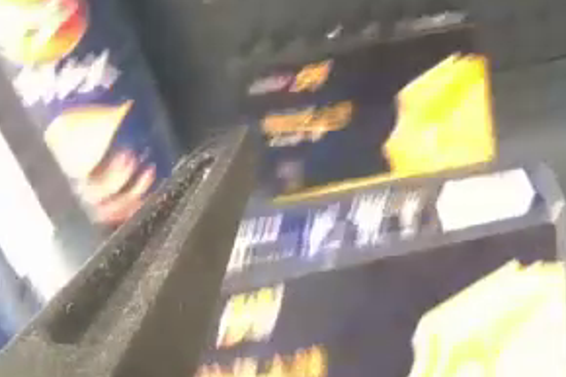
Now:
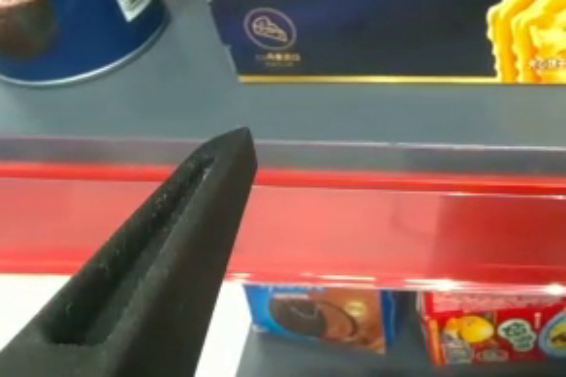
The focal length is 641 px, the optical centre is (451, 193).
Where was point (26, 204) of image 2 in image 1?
out of view
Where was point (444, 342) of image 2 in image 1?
out of view
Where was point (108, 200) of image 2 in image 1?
out of view
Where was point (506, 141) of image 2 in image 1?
out of view
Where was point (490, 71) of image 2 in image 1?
out of view
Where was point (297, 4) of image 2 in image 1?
out of view
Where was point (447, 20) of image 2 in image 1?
out of view
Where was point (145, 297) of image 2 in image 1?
on the gripper
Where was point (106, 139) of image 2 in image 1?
out of view
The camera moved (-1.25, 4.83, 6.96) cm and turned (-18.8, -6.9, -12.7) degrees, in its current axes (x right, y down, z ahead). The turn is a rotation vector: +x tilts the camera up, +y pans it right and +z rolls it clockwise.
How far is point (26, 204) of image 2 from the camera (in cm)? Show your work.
Same point in image 1: out of view, so can't triangulate
Depth by eye ~ 19.9 cm
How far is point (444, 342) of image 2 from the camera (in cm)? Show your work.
Same point in image 1: out of view, so can't triangulate
Depth by eye ~ 53.5 cm
